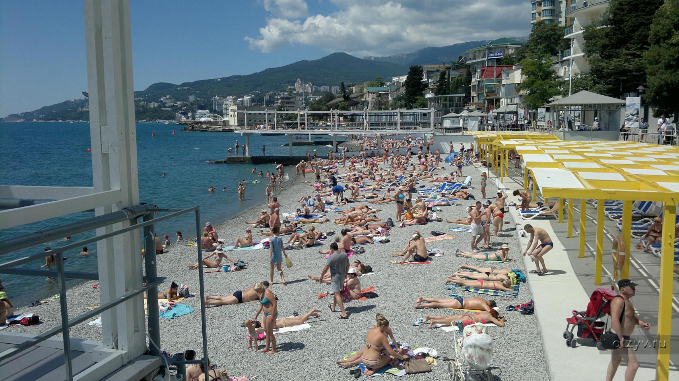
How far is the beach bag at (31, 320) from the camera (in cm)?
861.7
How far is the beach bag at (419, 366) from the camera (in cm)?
637.9
